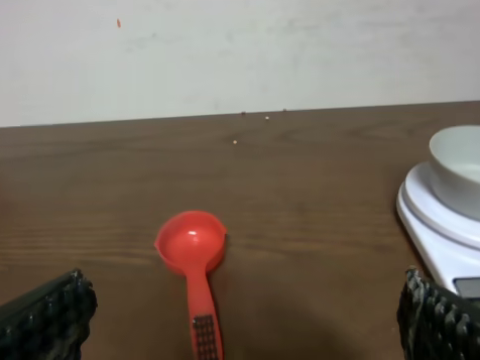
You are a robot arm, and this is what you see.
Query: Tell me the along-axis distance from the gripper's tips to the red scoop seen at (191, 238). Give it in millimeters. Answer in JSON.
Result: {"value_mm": 199}
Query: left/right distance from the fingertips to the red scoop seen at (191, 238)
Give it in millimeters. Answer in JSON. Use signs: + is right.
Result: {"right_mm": -58}
